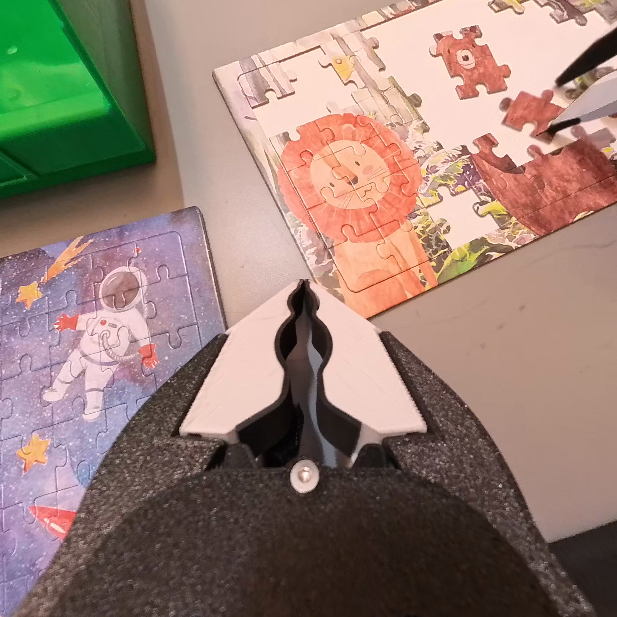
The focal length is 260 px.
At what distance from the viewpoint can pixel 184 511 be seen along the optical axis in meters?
0.047

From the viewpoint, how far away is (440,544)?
0.141 feet

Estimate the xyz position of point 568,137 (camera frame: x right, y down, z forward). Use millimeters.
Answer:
(174, -114, 173)

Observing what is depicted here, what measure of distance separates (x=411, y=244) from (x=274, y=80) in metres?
0.160

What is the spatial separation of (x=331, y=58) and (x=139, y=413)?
258 millimetres

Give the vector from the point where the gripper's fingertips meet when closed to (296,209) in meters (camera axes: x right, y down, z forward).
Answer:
(-0.008, -0.049, 0.014)

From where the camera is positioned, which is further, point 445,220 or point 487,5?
point 487,5

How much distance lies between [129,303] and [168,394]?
106mm

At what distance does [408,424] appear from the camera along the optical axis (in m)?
0.065

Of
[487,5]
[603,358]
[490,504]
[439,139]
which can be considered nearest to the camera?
[490,504]

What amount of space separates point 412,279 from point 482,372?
2.48 inches

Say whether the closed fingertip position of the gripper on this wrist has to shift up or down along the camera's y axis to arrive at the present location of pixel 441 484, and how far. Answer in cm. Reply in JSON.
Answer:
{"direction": "down", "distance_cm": 5.1}

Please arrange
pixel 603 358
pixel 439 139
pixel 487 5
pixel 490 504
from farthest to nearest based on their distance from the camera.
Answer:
pixel 487 5
pixel 439 139
pixel 603 358
pixel 490 504

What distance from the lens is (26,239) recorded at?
167 mm

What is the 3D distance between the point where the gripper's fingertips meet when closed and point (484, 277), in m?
0.104

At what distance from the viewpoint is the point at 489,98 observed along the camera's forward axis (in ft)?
0.597

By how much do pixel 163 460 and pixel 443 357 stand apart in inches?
5.39

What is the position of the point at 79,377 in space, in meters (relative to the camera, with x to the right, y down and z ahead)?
(-0.125, 0.037, 0.141)

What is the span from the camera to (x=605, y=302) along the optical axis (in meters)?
0.147

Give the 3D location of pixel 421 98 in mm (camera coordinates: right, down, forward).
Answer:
(80, -149, 184)

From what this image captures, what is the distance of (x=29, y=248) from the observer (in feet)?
0.541

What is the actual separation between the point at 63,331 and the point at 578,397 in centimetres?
28.3

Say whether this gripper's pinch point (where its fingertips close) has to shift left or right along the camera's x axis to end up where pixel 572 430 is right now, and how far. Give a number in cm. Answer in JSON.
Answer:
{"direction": "right", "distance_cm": 13.5}

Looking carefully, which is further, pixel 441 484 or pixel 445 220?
pixel 445 220

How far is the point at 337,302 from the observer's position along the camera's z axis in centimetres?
11.3

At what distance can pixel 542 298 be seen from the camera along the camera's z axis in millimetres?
148

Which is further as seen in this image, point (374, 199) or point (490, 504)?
point (374, 199)
